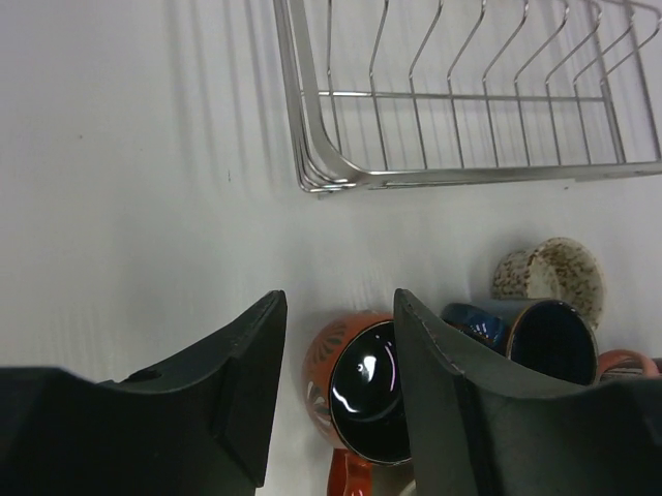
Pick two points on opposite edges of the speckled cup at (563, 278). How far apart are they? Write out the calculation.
Real size ≈ 7.5 cm
Endpoints: (503, 258), (605, 292)
Size in pixels = √((605 − 503)² + (292 − 258)²) = 108 px
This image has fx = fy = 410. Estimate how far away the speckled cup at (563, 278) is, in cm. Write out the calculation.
Depth = focal length × real size / size in pixels = 410 × 7.5 / 108 = 28.5 cm
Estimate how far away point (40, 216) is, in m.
0.22
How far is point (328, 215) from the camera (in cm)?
26.9
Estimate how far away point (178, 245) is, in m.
0.24
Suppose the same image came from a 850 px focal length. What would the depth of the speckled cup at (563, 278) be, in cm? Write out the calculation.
Depth = focal length × real size / size in pixels = 850 × 7.5 / 108 = 59.0 cm
